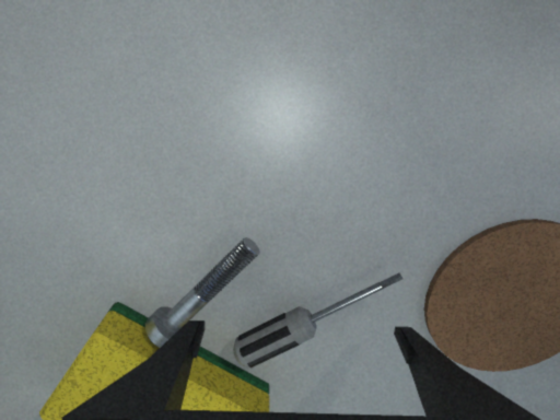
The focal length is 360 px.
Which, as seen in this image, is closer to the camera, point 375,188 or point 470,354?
point 375,188

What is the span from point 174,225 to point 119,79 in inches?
2.49

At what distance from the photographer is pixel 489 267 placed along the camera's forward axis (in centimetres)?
16.6

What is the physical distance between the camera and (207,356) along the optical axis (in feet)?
0.592

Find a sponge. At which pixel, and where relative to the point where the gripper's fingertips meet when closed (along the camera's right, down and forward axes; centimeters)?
(131, 348), offset (-7.4, 0.8, -0.3)

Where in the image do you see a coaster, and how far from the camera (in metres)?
(499, 298), 0.172 metres

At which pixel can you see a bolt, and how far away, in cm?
(200,293), 15.7 cm

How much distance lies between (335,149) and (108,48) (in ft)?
0.312

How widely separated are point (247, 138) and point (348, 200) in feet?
0.168

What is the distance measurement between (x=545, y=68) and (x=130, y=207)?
0.178 m

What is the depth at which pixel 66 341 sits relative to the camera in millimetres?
182

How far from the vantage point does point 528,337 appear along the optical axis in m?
0.180

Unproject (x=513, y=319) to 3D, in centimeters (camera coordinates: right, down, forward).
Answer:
(11.5, 5.4, 17.6)

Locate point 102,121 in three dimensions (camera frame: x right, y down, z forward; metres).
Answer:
(-0.071, -0.035, 0.144)

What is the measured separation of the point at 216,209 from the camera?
0.158 meters

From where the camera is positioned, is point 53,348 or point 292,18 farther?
point 53,348

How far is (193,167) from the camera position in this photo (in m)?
0.151

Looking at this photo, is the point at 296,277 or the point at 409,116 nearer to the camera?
the point at 409,116

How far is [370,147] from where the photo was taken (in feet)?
0.489

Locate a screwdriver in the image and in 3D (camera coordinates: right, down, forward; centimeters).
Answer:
(292, 328), at (0.6, 5.4, 16.3)

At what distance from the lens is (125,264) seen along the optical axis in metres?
0.167
